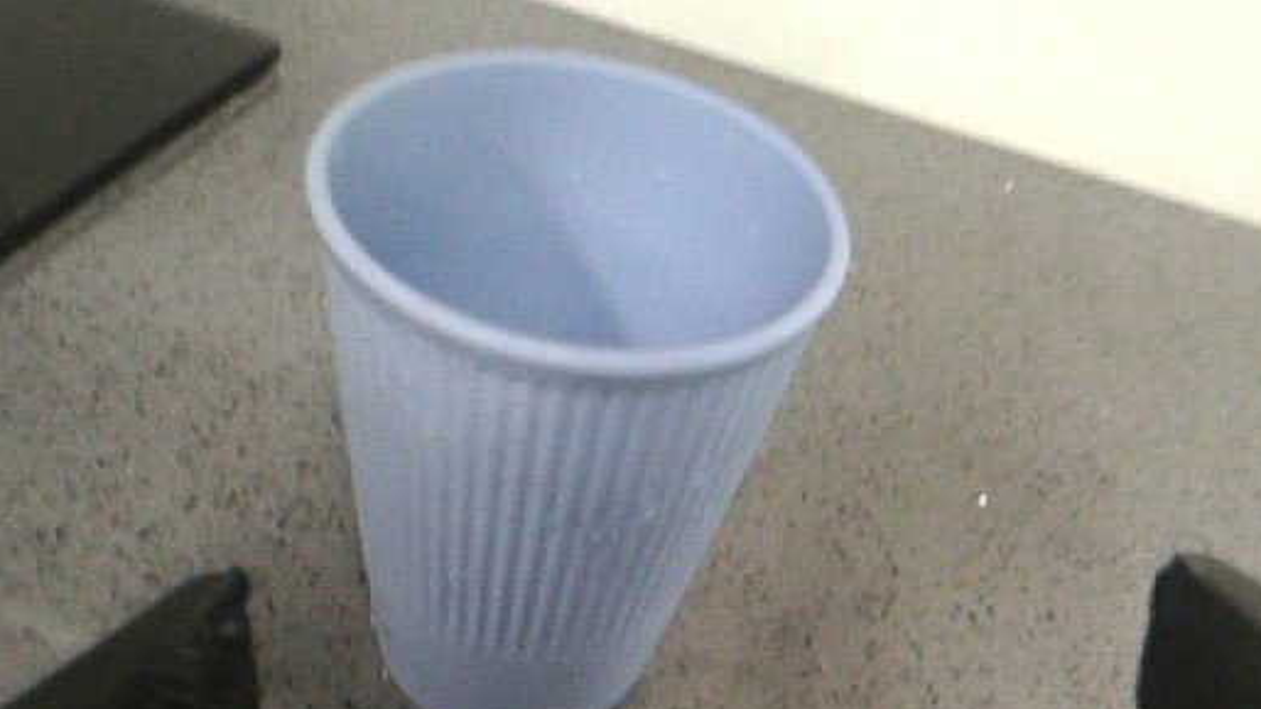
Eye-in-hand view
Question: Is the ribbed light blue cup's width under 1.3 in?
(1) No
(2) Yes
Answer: (1)

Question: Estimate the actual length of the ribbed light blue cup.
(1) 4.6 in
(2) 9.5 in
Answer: (1)

